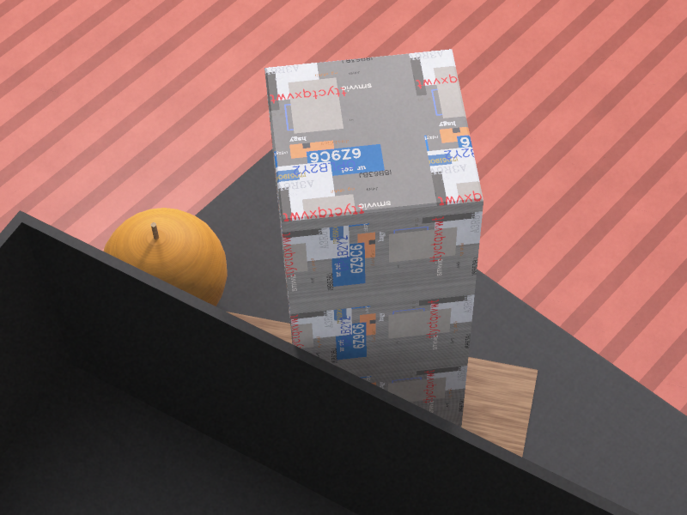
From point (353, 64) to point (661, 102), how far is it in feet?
4.261

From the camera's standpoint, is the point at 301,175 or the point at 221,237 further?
the point at 221,237

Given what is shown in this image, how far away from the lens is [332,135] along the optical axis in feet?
1.669

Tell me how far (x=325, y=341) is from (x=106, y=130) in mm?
1247

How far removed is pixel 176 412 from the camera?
0.663 m

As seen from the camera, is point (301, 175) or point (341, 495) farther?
point (341, 495)

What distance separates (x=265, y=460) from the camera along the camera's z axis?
65.0 centimetres

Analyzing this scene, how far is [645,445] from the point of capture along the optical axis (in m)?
0.661

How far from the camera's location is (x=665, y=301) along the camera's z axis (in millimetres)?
1601

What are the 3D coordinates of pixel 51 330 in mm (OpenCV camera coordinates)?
(-132, 33, 654)

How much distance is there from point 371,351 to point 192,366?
8.7 centimetres

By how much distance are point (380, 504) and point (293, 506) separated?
0.153 feet

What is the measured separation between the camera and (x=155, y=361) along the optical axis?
2.064 ft

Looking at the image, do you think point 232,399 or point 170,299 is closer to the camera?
point 170,299

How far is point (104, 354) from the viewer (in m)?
0.655

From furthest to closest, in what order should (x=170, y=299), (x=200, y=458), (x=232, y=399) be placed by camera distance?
(x=200, y=458) > (x=232, y=399) > (x=170, y=299)

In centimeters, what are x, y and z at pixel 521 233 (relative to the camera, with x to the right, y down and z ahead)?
(20.5, -2.8, 165.8)

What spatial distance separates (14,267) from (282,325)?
150mm

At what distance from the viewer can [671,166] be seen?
1.707 meters

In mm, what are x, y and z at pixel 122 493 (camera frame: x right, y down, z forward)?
(-99, 106, 649)

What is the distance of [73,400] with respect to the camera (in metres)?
0.676

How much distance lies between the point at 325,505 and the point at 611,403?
5.62 inches

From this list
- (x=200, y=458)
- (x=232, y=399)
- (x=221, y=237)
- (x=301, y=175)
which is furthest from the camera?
(x=221, y=237)
